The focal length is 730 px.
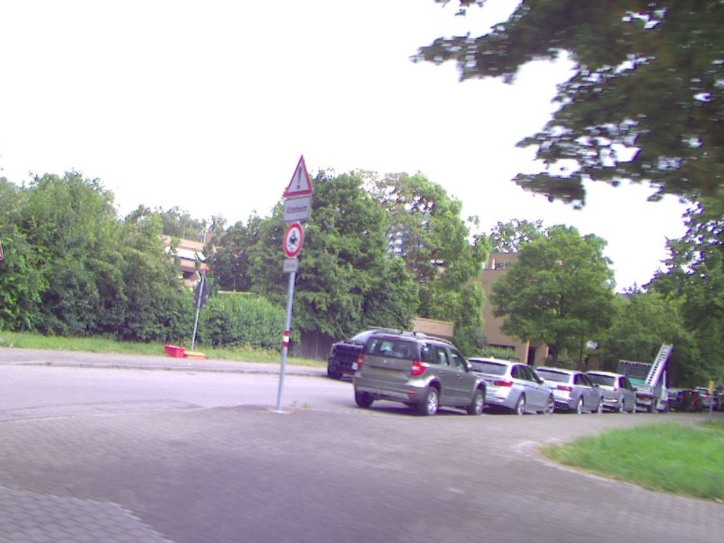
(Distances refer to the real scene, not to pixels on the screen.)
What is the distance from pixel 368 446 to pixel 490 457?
151cm

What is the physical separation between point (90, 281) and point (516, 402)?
45.6ft

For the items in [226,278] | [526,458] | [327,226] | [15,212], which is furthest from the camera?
[226,278]

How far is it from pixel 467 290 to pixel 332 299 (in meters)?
35.0

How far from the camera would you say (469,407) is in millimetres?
17883

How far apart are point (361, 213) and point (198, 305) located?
54.9 ft

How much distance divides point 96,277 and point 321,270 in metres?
14.5

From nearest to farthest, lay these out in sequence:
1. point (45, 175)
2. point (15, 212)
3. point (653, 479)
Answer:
point (653, 479)
point (15, 212)
point (45, 175)

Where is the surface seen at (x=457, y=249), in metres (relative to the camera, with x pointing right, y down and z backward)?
(8.59, -1.83, -70.95)

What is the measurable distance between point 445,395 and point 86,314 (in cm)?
1353

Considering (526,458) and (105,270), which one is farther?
(105,270)

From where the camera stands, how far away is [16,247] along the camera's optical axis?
68.7ft

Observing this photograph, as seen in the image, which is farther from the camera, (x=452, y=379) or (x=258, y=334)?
(x=258, y=334)

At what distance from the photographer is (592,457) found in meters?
9.57

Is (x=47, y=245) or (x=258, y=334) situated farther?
(x=258, y=334)

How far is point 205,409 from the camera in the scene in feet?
39.9

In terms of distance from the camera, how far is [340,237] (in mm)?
37973

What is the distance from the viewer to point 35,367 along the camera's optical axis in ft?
50.4

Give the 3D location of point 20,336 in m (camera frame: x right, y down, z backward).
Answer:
(-10.04, 1.80, -20.29)

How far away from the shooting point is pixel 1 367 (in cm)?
1423

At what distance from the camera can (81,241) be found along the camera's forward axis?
2328 cm

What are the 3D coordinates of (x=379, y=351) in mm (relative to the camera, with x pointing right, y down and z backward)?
(342, 1743, -16644)

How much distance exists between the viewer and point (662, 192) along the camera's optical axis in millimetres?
6894
